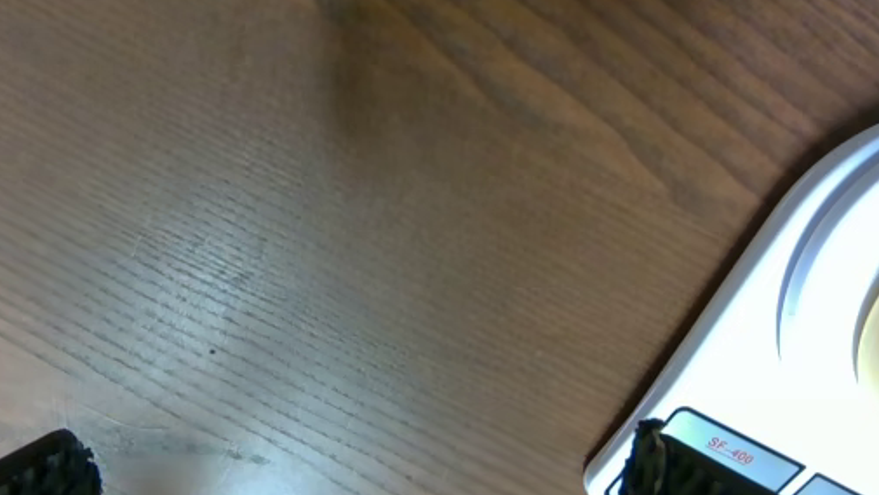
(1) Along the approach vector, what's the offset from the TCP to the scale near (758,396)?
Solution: 11 cm.
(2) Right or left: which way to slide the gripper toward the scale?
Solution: Right.
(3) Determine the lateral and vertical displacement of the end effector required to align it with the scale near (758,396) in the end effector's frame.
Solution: 16 cm to the right; 8 cm down.
